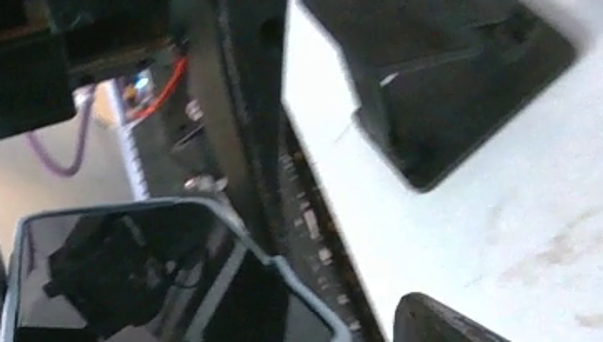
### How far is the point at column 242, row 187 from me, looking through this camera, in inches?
8.1 inches.

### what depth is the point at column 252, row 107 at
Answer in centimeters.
19.0 centimeters.

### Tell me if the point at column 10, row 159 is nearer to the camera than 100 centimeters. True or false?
True.

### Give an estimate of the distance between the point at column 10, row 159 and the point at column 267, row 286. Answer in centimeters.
56.1 centimeters.

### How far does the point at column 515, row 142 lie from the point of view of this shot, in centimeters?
41.3 centimeters.

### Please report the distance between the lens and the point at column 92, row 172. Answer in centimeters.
59.0 centimeters.

